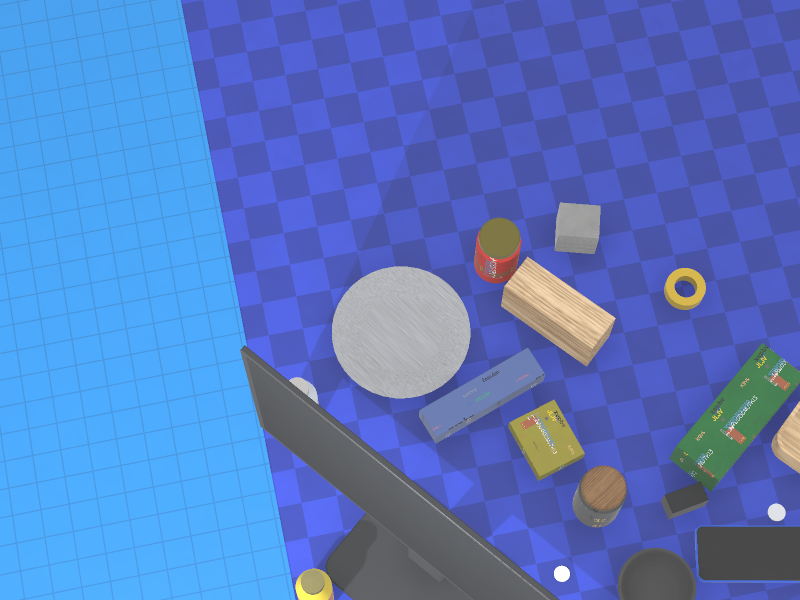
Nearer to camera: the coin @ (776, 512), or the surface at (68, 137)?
The coin @ (776, 512)
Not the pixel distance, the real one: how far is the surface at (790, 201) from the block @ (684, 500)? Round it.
Around 0.5 m
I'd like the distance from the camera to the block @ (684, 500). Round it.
Around 2.5 m
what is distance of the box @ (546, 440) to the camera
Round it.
Around 2.5 m
